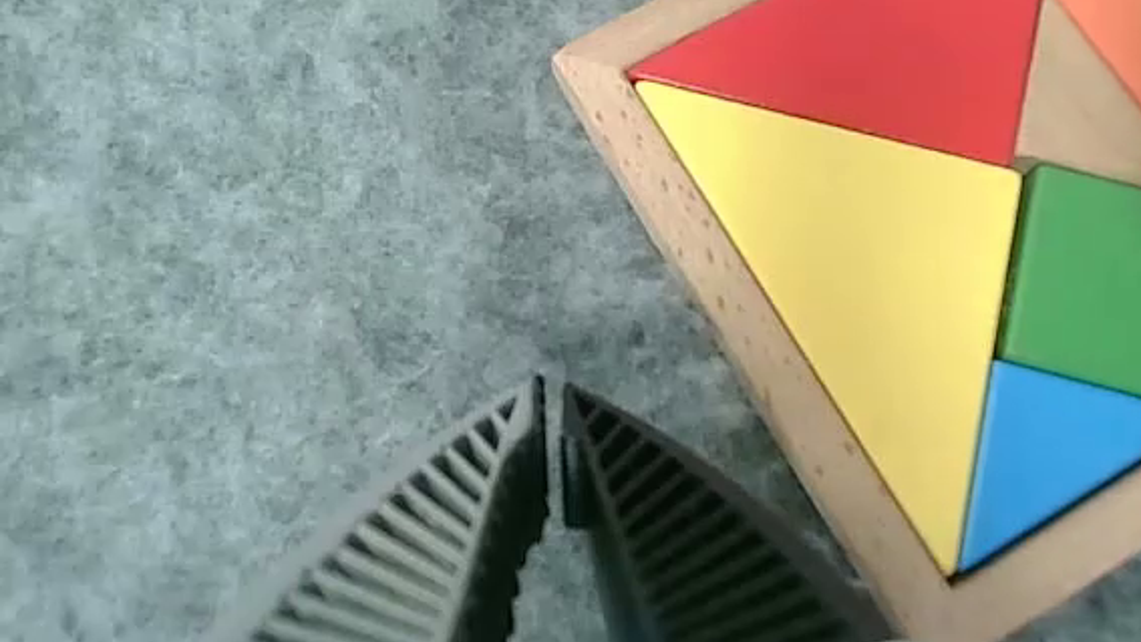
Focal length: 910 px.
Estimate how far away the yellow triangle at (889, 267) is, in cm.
15.7
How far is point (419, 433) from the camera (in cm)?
15.4
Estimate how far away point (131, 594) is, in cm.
14.8
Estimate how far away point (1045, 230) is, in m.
0.15
